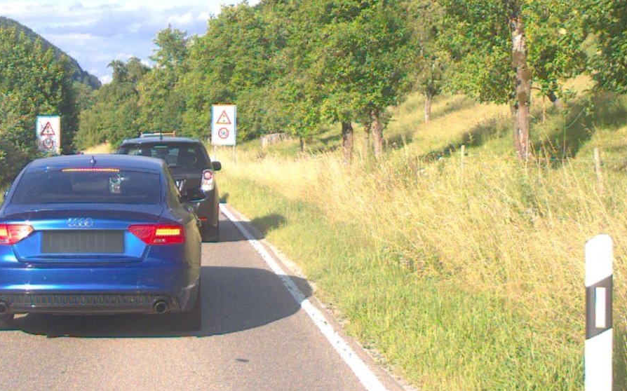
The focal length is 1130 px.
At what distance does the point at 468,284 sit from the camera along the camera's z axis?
10.3 m

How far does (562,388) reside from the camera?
646 centimetres

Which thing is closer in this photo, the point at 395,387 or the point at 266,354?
the point at 395,387

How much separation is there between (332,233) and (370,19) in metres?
15.5

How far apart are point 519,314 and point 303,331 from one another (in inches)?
67.3

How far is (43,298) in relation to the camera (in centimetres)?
819

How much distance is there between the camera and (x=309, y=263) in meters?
14.3

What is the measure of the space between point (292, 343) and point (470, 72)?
448 inches

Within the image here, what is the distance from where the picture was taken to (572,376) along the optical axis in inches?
261

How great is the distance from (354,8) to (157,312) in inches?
990

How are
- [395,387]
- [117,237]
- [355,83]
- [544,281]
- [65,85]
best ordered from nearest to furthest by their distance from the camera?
[395,387], [117,237], [544,281], [355,83], [65,85]

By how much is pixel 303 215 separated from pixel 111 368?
13.6 m

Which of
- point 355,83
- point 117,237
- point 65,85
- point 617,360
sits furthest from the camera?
point 65,85

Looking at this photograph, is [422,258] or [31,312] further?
[422,258]

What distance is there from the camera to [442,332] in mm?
8221

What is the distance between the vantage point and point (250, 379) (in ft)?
24.2

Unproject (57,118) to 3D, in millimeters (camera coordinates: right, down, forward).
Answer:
(-13970, -4000, 60950)

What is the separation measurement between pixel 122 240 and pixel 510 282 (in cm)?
364

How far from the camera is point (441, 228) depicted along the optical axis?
12954 millimetres

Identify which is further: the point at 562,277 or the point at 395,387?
the point at 562,277

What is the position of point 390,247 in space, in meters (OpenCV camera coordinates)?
(0.83, 0.53, 12.45)

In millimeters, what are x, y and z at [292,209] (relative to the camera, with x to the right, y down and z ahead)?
(-423, 255, 22469)

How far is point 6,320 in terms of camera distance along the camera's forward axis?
8.79 meters
